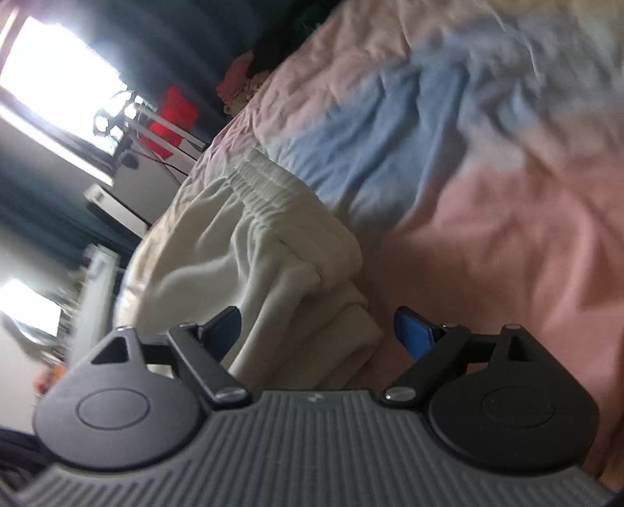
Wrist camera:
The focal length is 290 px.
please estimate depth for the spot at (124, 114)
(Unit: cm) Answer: Somewhere near 85.5 centimeters.
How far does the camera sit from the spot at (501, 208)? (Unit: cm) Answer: Estimated at 16.6 centimeters.
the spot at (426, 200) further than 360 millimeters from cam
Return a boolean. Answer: false
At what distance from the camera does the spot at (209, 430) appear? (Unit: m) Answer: Maybe 0.046 meters.
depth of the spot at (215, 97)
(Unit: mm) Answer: Roughly 1354 millimeters from the viewpoint.
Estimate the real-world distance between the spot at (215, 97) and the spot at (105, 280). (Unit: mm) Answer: Close to 1269 millimeters.
